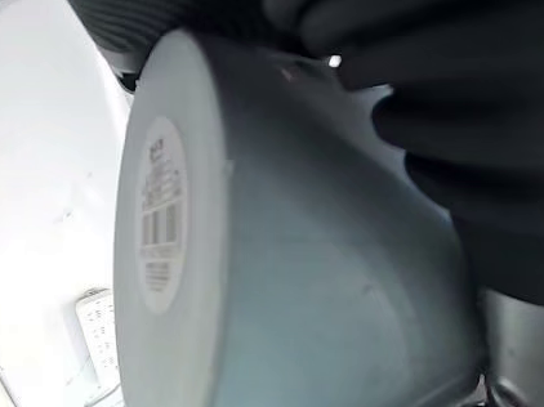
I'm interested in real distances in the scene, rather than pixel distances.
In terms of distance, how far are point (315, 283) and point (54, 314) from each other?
760mm

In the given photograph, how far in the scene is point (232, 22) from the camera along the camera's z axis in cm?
8.3

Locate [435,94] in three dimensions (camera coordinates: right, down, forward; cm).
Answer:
(2.4, -1.6, 5.5)

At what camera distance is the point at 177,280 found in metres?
0.074

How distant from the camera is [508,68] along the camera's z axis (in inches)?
1.79

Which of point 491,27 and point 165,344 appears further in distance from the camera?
point 165,344

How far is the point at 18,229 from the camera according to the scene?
24.00 inches

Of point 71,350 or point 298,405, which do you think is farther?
point 71,350

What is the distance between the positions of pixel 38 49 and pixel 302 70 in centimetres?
57.1

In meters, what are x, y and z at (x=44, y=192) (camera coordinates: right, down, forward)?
(-0.335, -0.017, 0.608)

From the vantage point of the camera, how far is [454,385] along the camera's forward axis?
3.14 inches

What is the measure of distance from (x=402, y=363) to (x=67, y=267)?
0.708m

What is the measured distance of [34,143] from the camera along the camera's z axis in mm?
572

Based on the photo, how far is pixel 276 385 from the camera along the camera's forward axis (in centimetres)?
6.4

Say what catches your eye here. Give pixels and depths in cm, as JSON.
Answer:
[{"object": "label", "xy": [155, 213], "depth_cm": 8.7}]

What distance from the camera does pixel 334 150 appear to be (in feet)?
0.232

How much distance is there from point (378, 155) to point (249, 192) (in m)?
0.028
